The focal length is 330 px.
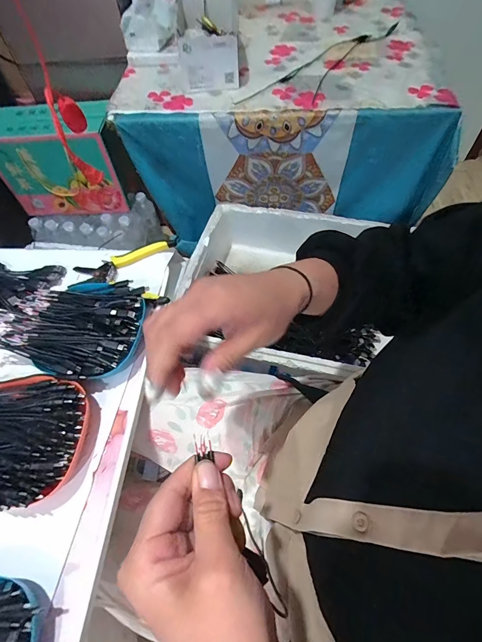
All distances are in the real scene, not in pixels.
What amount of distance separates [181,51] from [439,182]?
24.56 inches

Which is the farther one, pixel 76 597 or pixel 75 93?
pixel 75 93

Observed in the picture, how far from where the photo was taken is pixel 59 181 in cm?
90.8

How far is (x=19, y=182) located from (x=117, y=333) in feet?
2.600

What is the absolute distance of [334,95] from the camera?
27.64 inches

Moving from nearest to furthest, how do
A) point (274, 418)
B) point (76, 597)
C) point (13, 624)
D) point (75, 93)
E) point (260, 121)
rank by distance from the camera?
point (13, 624), point (76, 597), point (274, 418), point (260, 121), point (75, 93)

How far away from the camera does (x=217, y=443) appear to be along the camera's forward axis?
1.414 feet

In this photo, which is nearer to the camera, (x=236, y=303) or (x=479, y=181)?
(x=236, y=303)

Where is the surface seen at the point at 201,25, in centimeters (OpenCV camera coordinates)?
(-8.4, -60.4, 70.3)

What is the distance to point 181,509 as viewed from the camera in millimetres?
186

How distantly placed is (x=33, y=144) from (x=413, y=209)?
954mm

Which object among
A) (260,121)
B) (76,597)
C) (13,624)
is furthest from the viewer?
(260,121)

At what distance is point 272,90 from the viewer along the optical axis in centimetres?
71.2

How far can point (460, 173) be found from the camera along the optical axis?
135.4cm

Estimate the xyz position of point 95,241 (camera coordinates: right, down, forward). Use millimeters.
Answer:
(-432, -231, 977)

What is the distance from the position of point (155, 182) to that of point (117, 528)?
29.19 inches

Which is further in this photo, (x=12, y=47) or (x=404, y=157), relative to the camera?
(x=12, y=47)

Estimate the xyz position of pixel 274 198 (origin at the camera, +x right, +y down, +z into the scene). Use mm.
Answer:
(85, -314, 868)

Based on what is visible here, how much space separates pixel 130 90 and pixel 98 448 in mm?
762

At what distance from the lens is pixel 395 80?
71.5cm

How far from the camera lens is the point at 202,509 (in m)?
0.179

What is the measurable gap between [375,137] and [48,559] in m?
0.866

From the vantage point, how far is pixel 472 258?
0.879 feet
